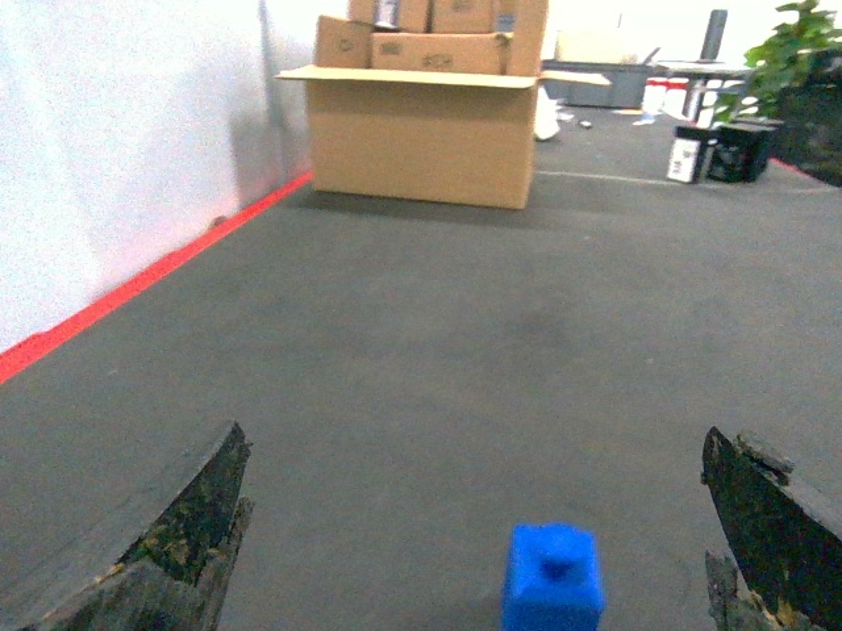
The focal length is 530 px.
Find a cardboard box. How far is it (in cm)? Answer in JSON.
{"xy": [396, 51], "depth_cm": 102.0}
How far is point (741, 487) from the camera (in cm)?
9.0
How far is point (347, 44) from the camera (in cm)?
104.3
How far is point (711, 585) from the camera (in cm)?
9.2
